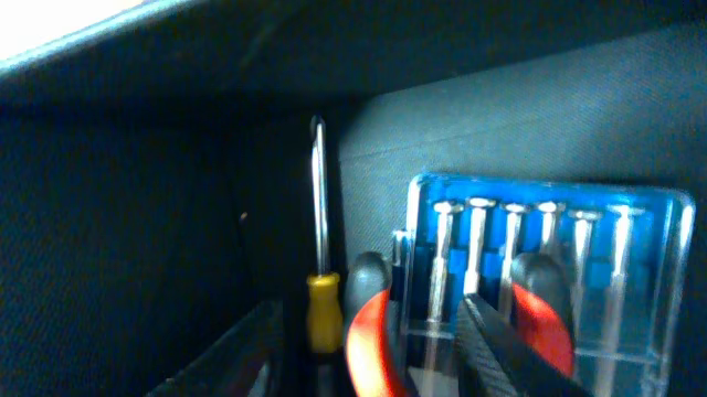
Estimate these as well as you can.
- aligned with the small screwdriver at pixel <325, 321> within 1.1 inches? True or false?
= True
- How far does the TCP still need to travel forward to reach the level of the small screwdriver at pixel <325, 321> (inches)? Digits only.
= 0.6
